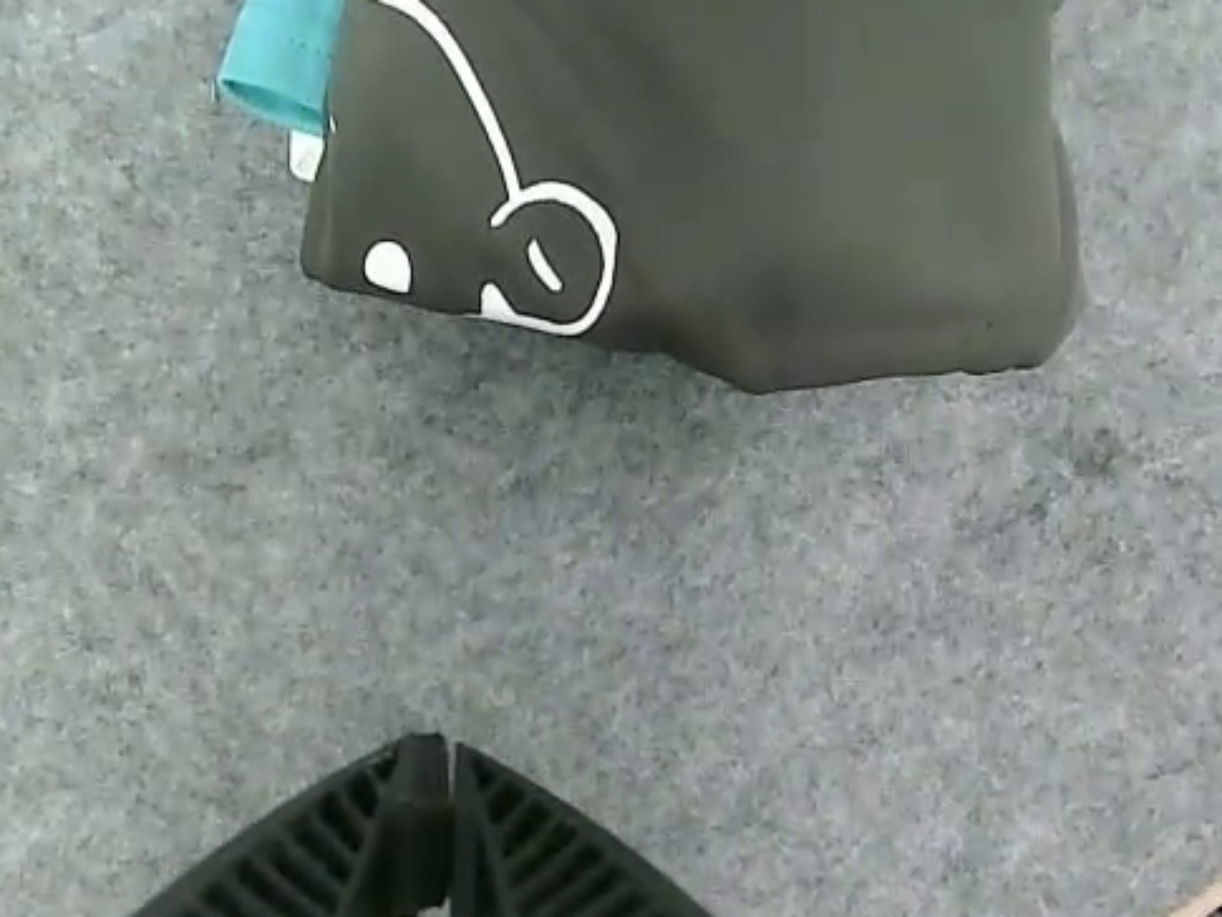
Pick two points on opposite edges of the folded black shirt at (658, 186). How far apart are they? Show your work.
Actual span ≈ 14.3 cm
Endpoints: (311, 186), (1069, 186)
Span in pixels = 1069 − 311 = 758 px
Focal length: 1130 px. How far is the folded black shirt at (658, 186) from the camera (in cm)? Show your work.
Depth = focal length × actual span / span in pixels = 1130 × 14.3 / 758 = 21.3 cm
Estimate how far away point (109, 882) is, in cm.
25.5
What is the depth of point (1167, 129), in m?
0.27
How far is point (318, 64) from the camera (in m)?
0.23
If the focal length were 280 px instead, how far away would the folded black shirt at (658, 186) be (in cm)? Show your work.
Depth = focal length × actual span / span in pixels = 280 × 14.3 / 758 = 5.3 cm
